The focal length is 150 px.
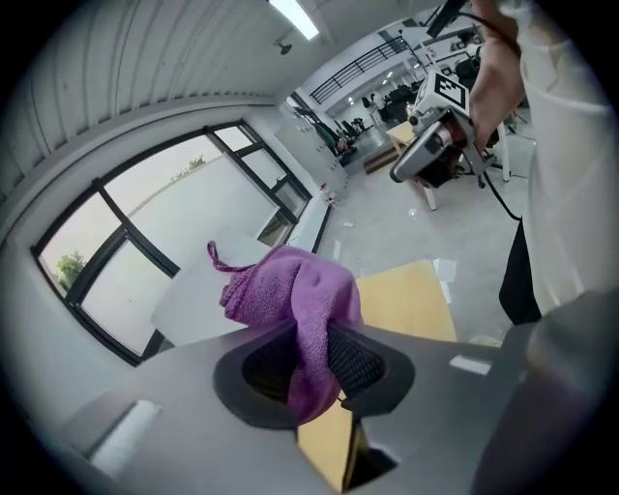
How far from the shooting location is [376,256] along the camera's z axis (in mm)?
1390

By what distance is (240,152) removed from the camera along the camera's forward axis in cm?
202.1

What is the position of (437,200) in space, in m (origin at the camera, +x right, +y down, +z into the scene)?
(1.367, -0.483, 1.222)

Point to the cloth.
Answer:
(295, 295)

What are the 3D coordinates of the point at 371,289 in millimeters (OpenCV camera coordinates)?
(175, 122, 380)

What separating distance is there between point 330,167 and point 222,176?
188.9 cm

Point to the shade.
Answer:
[204, 295]

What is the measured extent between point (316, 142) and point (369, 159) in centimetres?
137.0

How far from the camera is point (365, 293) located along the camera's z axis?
1.272 feet

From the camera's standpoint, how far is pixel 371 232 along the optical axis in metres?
1.673

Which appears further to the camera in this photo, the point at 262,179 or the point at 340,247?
the point at 262,179

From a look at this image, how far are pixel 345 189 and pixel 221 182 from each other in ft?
7.449

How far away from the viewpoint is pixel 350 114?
200.76 inches

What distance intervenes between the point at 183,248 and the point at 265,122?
106.16 inches

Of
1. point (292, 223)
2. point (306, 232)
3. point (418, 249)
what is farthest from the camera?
point (292, 223)

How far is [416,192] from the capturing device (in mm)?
1538

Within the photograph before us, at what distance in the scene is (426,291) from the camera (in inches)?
10.81

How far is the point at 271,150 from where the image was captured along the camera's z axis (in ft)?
8.351

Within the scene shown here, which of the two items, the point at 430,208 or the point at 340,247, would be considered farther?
the point at 340,247
